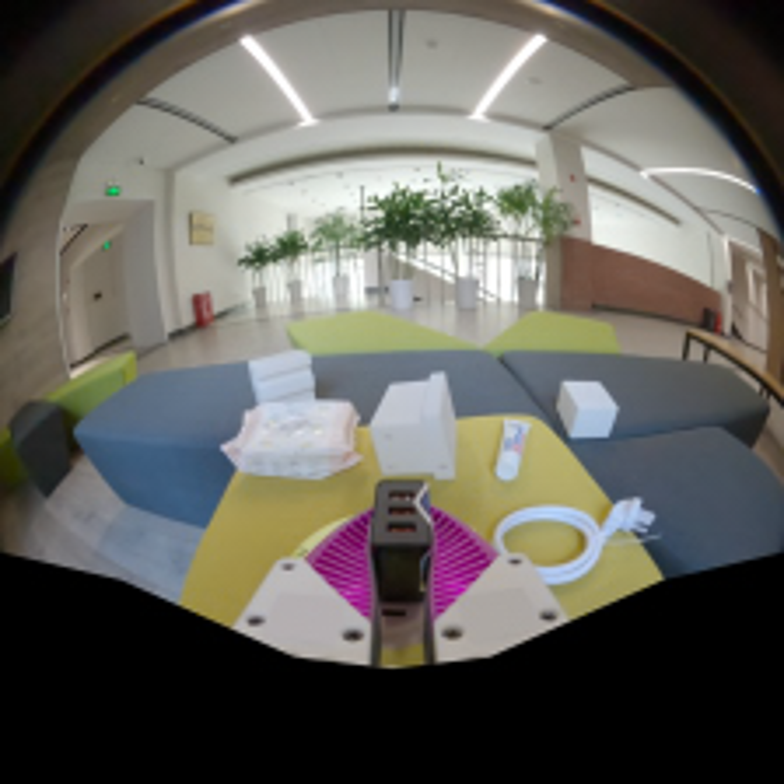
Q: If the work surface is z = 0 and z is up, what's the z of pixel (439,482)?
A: 0.0 centimetres
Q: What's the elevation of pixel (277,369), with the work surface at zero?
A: 5.4 centimetres
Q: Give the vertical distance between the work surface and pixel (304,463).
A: 2.2 centimetres
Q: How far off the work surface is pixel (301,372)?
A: 4.2 centimetres
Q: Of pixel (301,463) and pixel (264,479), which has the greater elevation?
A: Pixel (301,463)
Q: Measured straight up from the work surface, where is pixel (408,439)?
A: 5.0 centimetres
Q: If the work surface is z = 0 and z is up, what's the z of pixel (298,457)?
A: 3.1 centimetres
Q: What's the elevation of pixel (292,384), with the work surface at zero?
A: 2.3 centimetres
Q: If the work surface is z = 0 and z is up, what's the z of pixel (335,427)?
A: 3.9 centimetres
